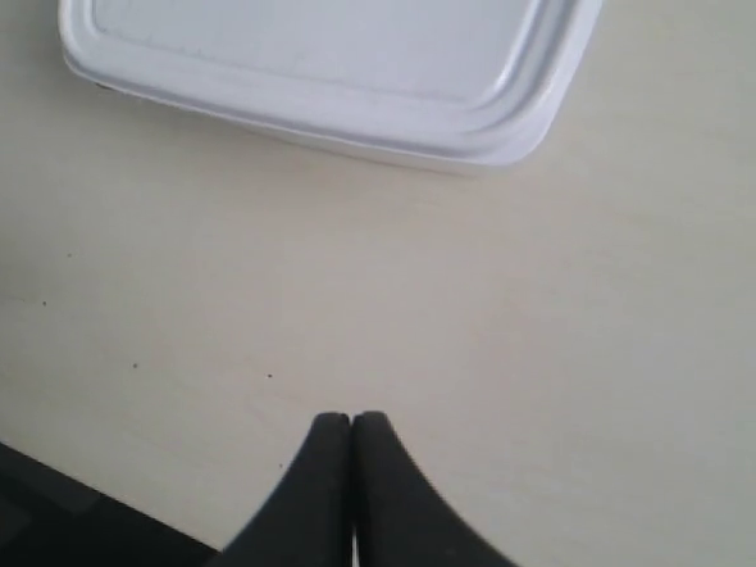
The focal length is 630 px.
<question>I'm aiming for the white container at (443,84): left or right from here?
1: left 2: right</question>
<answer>2</answer>
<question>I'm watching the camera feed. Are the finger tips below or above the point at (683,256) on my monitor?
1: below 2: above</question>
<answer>1</answer>
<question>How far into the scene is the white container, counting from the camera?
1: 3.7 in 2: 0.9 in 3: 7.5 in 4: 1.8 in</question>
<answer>3</answer>
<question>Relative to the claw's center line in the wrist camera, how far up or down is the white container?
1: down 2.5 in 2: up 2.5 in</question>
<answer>2</answer>
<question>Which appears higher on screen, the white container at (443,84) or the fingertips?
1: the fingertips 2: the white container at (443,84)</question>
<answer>2</answer>
